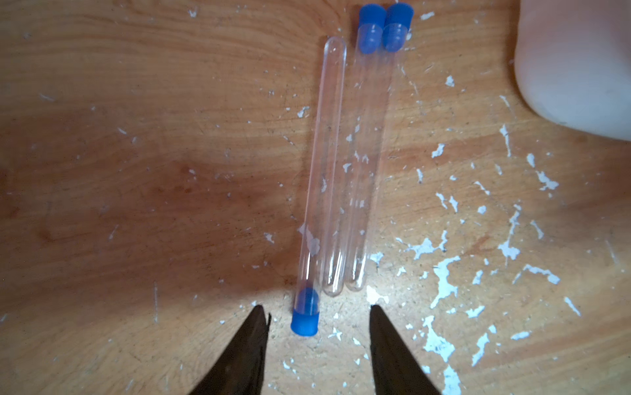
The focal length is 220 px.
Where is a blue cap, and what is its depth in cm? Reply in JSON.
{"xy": [399, 15], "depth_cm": 13.0}
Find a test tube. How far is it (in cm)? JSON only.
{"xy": [316, 226], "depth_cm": 13.8}
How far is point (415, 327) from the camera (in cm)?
14.7
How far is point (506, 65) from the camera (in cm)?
15.5
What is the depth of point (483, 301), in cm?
15.4
